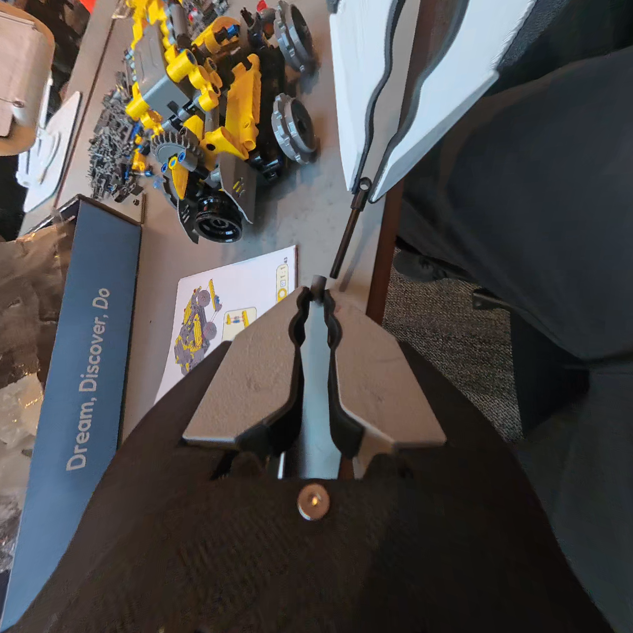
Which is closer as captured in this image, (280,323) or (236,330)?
(280,323)

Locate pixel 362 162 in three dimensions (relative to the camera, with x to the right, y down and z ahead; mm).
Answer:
(22, -73, 126)

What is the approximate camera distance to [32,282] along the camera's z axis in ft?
0.798

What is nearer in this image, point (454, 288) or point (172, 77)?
point (172, 77)

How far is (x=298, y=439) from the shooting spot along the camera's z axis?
153 mm

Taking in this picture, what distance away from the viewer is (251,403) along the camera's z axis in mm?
73

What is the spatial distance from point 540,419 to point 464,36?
339 millimetres

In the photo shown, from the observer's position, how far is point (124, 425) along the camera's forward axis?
0.781 feet

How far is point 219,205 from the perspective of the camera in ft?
0.555

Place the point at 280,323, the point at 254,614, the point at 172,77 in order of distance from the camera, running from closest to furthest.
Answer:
the point at 254,614, the point at 280,323, the point at 172,77

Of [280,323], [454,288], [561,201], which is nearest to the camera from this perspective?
[280,323]

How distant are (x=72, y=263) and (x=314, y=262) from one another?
21.4 centimetres

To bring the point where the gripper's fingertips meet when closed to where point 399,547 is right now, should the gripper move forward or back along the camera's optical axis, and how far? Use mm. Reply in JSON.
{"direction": "back", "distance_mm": 108}

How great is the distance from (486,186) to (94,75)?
2.295 ft

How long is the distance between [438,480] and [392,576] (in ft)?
0.071

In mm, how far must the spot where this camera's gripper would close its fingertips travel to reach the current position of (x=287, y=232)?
60

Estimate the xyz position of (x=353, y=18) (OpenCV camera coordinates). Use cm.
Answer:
(1.3, -10.5, 9.4)

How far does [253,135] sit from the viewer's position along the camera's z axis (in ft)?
0.551

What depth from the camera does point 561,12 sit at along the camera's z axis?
304mm

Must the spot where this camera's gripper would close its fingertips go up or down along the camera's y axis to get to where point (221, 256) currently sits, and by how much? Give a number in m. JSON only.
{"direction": "up", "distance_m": 0.034}

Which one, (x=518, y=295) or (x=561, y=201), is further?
(x=518, y=295)

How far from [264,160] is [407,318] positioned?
0.708 m

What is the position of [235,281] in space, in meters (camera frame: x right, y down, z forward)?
(-0.062, -0.027, 0.202)

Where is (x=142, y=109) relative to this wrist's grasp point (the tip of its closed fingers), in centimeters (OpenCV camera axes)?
(-10.7, -11.2, 1.1)

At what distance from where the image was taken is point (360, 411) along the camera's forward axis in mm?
71

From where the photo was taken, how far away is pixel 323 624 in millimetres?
37

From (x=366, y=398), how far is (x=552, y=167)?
25.9 cm
